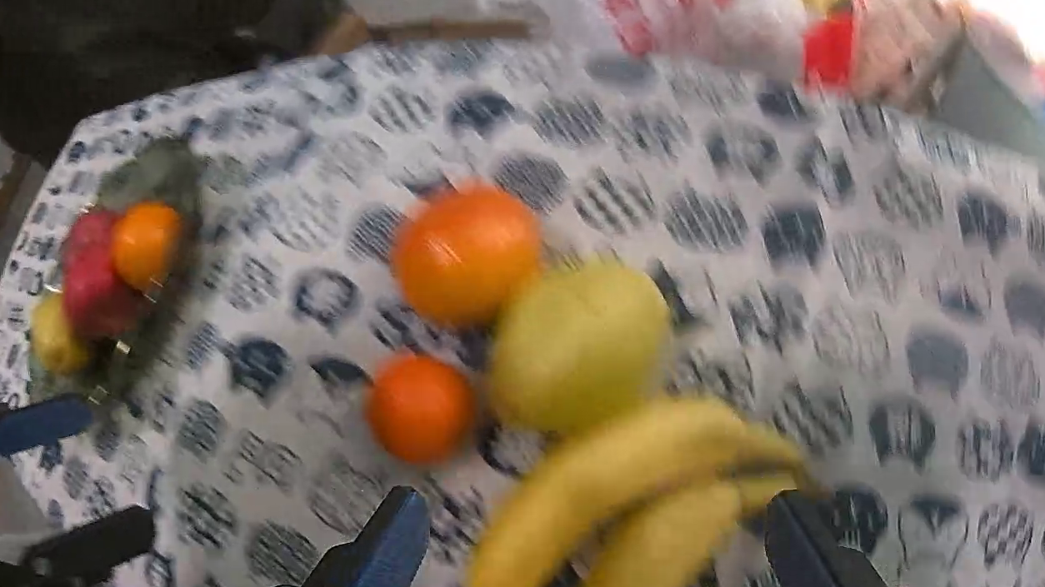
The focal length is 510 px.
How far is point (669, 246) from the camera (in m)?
0.256
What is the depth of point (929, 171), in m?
0.231
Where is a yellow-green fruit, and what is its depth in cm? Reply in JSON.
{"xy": [577, 349], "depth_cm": 18.3}
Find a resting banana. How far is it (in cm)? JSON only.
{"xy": [656, 552], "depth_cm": 18.7}
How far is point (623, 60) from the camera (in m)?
0.266
